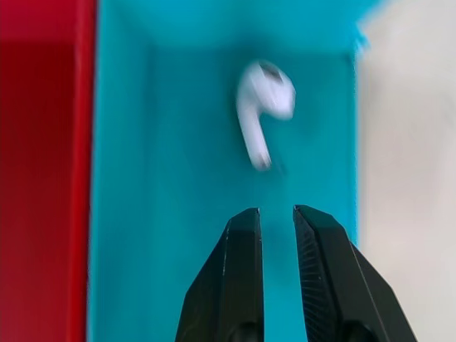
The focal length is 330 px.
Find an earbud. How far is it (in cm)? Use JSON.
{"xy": [266, 90], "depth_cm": 14.2}
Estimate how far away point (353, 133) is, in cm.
15.8
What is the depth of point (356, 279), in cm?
6.4
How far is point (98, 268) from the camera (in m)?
0.110
